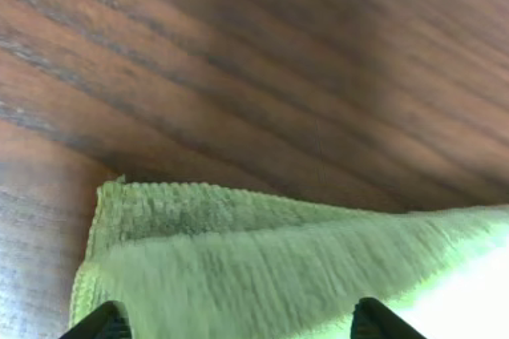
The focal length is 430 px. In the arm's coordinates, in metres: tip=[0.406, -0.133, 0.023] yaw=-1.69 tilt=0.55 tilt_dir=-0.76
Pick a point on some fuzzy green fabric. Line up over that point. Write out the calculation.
Fuzzy green fabric: at (237, 271)
Spot straight below the gripper: (194, 284)
Gap right in the picture ≈ 0.013 m
Gap up in the picture ≈ 0.003 m
Picture right, in the arm's axes = (cos(yaw), sin(yaw)) = (cos(-1.69), sin(-1.69)) = (-0.119, -0.993)
Picture up, in the arm's axes = (-sin(yaw), cos(yaw)) = (0.993, -0.119)
Move = gap right × picture right + gap up × picture up = 0.013 × (-0.119, -0.993) + 0.003 × (0.993, -0.119) = (0.001, -0.013) m
New position = tip + move = (0.406, -0.133) + (0.001, -0.013) = (0.407, -0.146) m
Length of the move = √(0.001² + (-0.013)²) = 0.013 m
Lined up already (within 0.02 m)? 0.013 < 0.02, so yes
